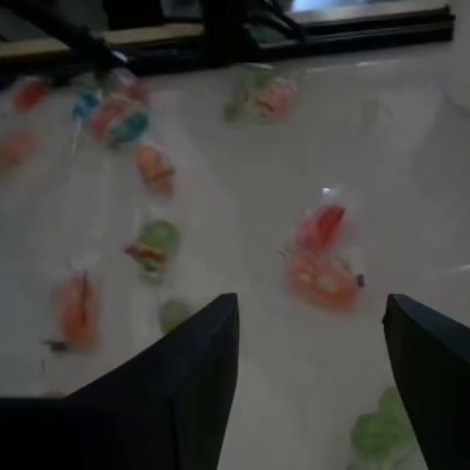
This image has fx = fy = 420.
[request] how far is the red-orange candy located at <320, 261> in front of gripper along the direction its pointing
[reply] 15.4 centimeters
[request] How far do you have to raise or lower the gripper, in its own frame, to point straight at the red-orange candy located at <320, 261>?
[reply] down by 5.6 centimeters
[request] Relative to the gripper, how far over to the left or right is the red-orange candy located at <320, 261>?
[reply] right by 1.7 centimeters
